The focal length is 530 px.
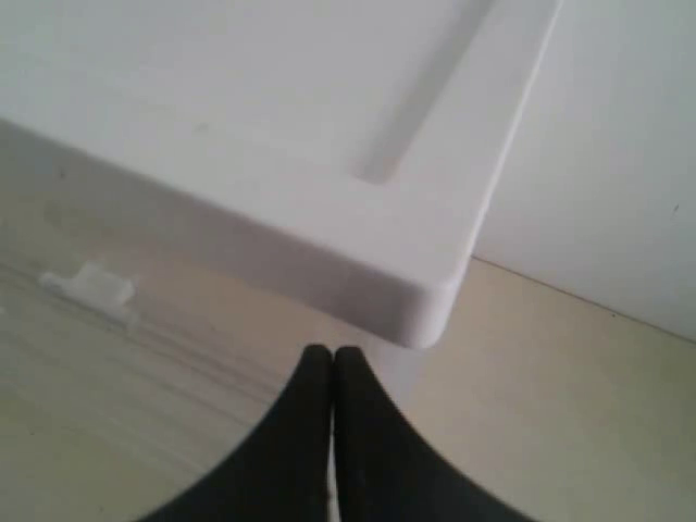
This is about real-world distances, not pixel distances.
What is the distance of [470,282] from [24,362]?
0.29 m

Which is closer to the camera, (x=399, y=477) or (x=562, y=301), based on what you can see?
(x=399, y=477)

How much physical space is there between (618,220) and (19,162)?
30.5cm

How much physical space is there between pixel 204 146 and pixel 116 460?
241mm

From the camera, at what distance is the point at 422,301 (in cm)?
9.2

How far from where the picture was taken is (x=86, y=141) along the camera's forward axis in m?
0.10

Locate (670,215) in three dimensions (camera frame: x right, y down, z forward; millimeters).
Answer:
(180, -13, 300)

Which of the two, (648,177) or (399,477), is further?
(648,177)

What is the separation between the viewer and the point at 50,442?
11.24 inches

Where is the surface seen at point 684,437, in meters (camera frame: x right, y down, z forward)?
(0.209, 0.123, 0.335)

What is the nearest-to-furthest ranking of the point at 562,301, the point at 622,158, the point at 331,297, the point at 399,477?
the point at 399,477, the point at 331,297, the point at 622,158, the point at 562,301

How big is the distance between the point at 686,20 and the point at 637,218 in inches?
4.66

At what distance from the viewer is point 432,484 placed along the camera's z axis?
0.07m

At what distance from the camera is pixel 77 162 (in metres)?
0.11

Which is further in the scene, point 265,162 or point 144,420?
point 144,420

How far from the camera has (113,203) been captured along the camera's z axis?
0.363 ft

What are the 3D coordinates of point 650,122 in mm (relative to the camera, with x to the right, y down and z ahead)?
(149, -57, 264)

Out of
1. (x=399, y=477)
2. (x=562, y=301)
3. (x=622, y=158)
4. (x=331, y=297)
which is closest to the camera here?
(x=399, y=477)

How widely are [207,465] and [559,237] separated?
25.0 cm

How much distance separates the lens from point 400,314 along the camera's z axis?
97 mm

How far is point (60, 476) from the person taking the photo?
27.5cm

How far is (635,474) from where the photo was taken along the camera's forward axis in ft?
1.03
